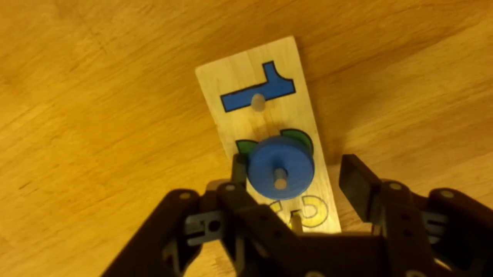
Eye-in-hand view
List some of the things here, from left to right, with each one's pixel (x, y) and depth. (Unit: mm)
- wooden number peg board: [257, 99]; 158 mm
- blue wooden disc: [270, 154]; 157 mm

